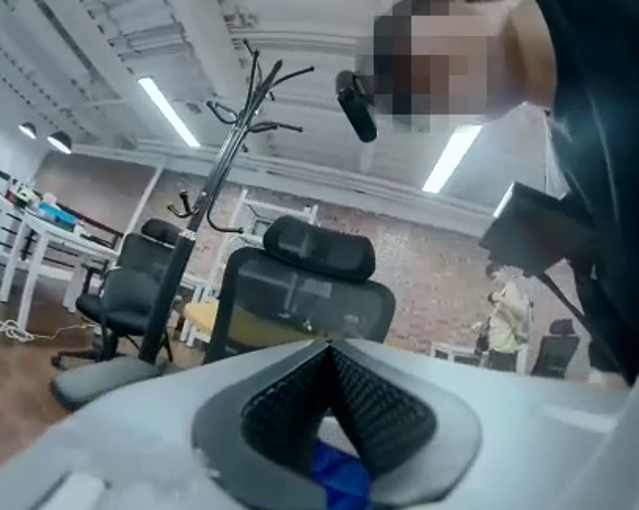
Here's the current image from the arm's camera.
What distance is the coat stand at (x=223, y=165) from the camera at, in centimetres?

65.8 centimetres or so.

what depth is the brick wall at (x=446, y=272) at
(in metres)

Maybe 3.140 metres.

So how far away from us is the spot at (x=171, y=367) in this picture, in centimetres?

93.9 centimetres from the camera.

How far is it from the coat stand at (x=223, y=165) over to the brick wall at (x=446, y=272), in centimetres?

Straight line: 329.2 centimetres.

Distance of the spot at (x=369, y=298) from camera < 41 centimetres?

no

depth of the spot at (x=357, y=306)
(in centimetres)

About 70.5 centimetres.

